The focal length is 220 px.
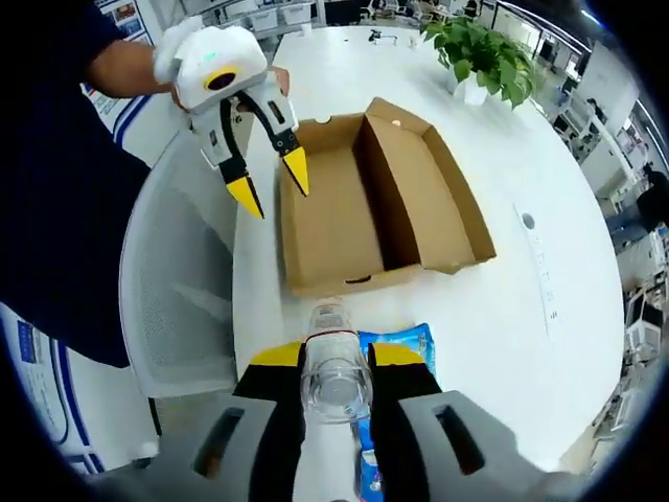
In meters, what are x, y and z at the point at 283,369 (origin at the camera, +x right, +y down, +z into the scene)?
(-0.020, 0.049, 0.076)

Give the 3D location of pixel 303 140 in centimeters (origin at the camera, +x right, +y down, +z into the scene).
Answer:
(-6.0, -20.3, 38.2)

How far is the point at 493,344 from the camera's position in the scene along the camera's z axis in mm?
268

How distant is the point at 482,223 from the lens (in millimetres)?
302

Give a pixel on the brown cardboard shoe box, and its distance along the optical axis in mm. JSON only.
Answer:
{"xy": [366, 199], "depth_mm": 374}

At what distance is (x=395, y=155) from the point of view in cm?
31.7

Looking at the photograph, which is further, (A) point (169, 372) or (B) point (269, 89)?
(A) point (169, 372)

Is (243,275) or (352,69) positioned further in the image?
(352,69)

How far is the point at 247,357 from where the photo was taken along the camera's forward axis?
0.291 m

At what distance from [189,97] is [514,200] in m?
0.573

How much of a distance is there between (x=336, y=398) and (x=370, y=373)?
0.017 metres

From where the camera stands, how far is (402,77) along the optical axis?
56.0 centimetres

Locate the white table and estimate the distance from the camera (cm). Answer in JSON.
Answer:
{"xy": [502, 313], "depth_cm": 28.5}

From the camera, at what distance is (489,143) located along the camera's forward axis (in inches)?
16.86

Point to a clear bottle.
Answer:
(335,387)

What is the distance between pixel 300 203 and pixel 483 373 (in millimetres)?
433

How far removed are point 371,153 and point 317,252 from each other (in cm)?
19.4

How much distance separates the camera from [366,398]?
6.9 cm

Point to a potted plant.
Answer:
[486, 52]

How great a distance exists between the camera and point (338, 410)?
0.067 m

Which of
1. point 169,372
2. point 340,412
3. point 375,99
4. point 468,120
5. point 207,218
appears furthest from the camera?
point 468,120
